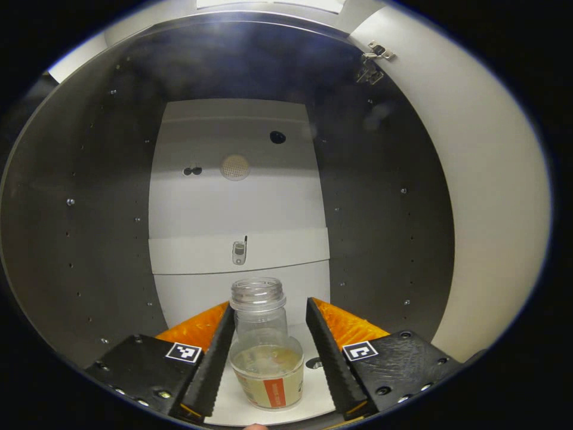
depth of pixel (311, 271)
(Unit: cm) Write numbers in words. thirty-six centimetres
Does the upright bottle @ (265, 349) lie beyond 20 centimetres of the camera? no
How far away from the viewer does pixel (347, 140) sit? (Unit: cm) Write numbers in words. twenty-eight centimetres
